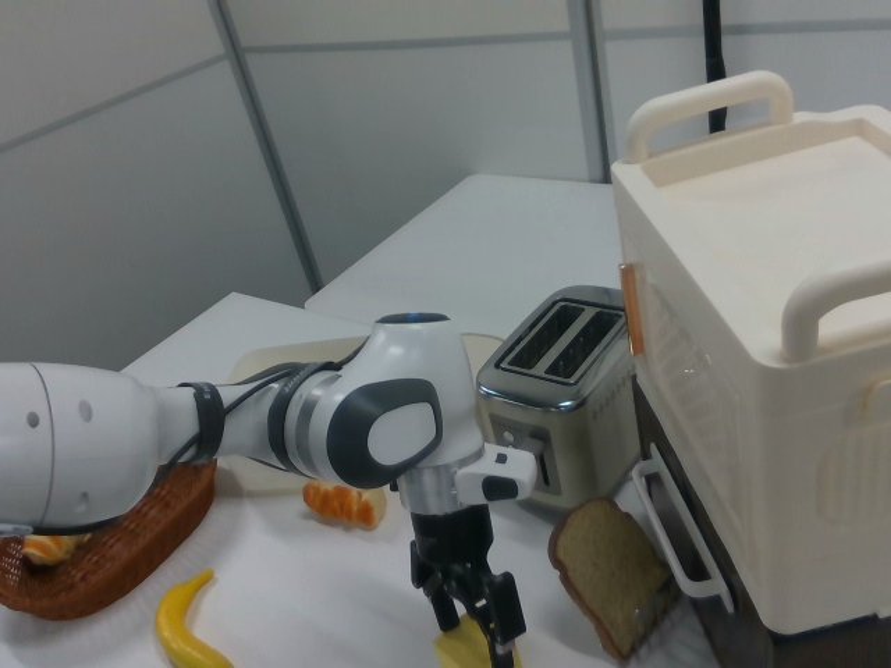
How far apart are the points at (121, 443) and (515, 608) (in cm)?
40.2
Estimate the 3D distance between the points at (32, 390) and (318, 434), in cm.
22.7
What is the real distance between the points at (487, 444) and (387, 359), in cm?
15.5
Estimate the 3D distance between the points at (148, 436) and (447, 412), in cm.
27.3
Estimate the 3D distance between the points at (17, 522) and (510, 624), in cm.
44.6
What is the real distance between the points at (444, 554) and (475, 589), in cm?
4.6
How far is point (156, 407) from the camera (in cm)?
58.2
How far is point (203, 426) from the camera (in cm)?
70.4
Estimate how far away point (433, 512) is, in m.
0.780
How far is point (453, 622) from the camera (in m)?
0.879
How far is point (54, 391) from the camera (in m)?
0.523
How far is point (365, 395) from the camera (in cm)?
68.4
